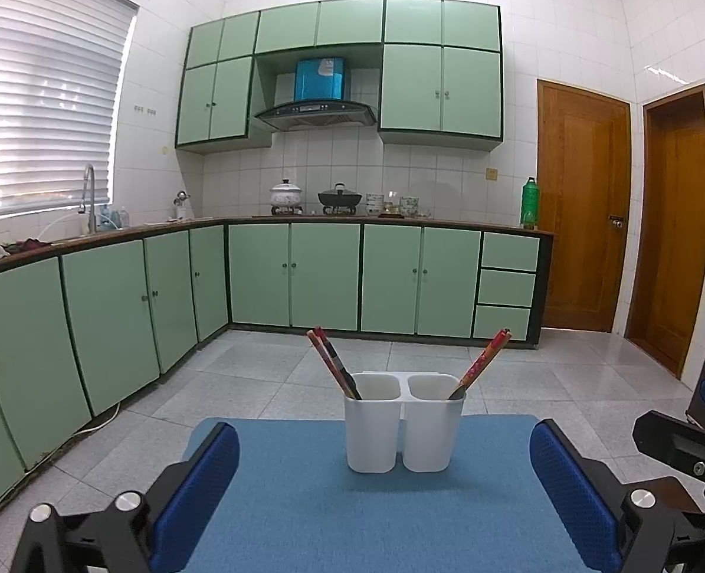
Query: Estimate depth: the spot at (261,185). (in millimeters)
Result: Around 2821 mm.
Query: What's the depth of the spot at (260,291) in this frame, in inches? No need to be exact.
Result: About 96 in.
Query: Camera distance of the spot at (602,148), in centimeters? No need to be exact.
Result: Close to 228 cm.
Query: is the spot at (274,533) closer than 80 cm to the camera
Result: Yes
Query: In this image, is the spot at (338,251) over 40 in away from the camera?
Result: Yes
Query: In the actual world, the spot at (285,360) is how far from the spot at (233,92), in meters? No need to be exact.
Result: About 1.92 m.
